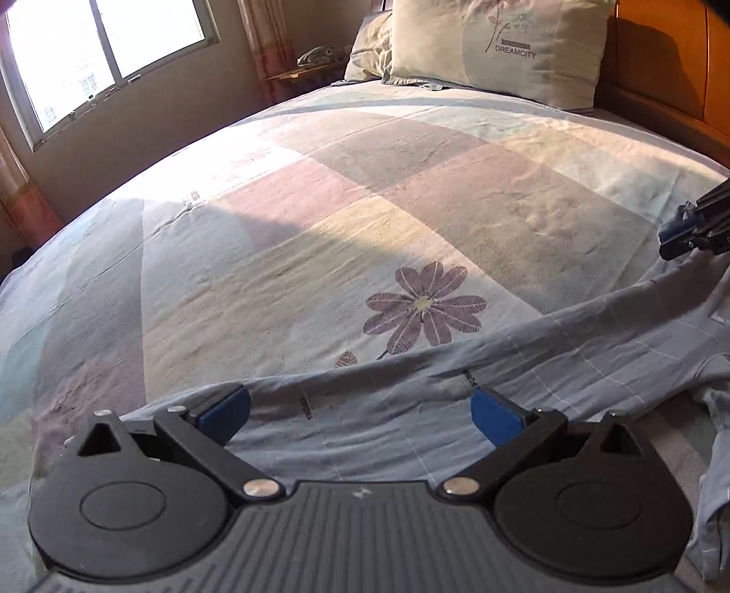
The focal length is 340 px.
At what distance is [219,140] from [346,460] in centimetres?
105.4

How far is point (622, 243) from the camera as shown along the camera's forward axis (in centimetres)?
29.4

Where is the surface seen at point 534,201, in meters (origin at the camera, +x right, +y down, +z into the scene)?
(0.214, -0.131, 0.369)

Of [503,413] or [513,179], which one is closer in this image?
[503,413]

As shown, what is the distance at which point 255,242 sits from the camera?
0.421 meters

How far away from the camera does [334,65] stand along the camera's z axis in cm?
136.5

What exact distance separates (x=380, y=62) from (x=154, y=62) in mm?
1549

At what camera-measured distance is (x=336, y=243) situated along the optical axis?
0.384 metres

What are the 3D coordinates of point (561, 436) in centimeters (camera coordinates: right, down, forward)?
(5.8, 3.8, 8.2)

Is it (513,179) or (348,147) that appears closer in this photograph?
(513,179)

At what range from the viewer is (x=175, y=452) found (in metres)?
0.076

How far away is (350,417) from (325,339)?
79mm

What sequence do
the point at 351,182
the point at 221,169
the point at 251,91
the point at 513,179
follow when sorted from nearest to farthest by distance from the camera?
the point at 513,179
the point at 351,182
the point at 221,169
the point at 251,91

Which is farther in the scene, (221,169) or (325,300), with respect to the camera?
(221,169)

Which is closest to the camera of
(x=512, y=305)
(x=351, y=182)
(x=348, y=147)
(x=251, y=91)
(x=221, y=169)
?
(x=512, y=305)

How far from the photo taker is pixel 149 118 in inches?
62.66

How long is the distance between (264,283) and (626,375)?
35.8 cm

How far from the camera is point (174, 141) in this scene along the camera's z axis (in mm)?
1753

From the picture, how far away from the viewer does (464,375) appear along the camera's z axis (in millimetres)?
242

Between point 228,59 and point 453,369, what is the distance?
2.358m

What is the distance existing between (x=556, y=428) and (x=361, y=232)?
13.19 inches

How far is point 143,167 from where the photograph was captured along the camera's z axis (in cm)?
172.1

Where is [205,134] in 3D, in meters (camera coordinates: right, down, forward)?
(-1.011, -1.124, 1.833)
